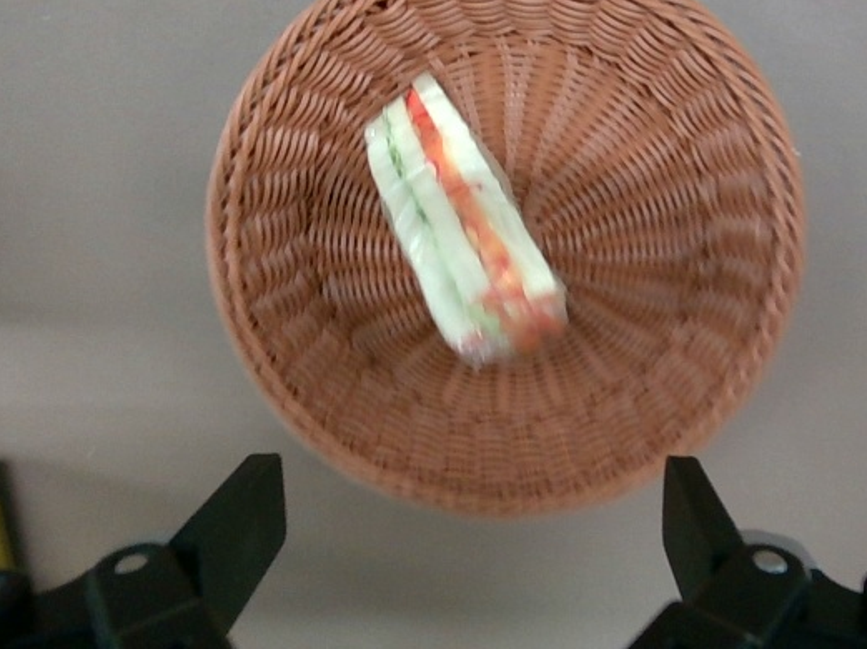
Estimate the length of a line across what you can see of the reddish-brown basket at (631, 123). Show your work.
True size ≈ 28.6 cm
Edges: (258, 382), (753, 65)
Apparent size = √((753 - 258)² + (382 - 65)²) = 588 px
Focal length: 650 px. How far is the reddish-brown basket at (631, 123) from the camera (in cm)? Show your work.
Distance from the camera = focal length × true size / apparent size = 650 × 28.6 / 588 = 31.6 cm
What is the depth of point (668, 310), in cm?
36.6
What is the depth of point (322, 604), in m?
0.436
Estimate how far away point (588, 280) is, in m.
0.359
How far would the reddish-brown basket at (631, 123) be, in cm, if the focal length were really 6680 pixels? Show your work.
Distance from the camera = focal length × true size / apparent size = 6680 × 28.6 / 588 = 324.9 cm
